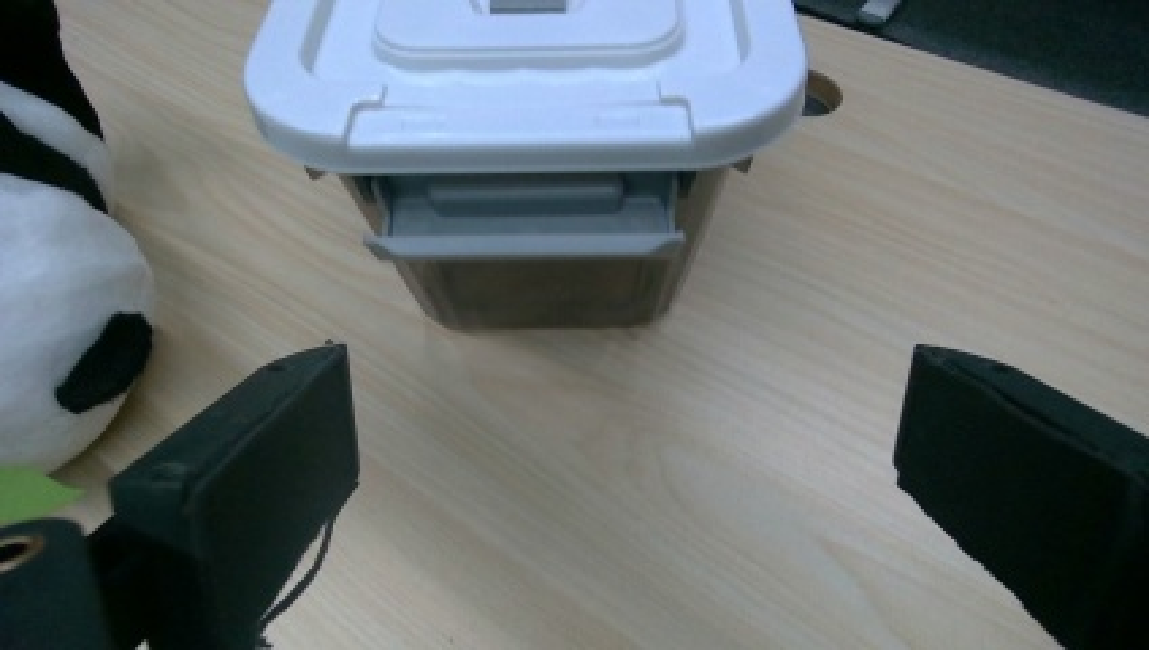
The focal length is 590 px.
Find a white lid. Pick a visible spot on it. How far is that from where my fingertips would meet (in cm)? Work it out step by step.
Where the fingertips would meet: pixel (620, 359), depth: about 11.2 cm
White lid: pixel (405, 88), depth: about 17.7 cm
Forward = object depth - fingertip depth = 17.7 - 11.2 = 6.5 cm
Right of the fingertips: about -6.0 cm
Down from the fingertips: about -7.8 cm
Total distance = sqrt(forward^2 + right^2 + down^2) = sqrt(6.5^2 + (-6.0)^2 + (-7.8)^2) = 11.8 cm
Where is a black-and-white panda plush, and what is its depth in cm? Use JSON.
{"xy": [77, 291], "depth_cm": 21.9}
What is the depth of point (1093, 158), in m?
0.34
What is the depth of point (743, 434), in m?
0.25
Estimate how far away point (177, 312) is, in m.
0.29
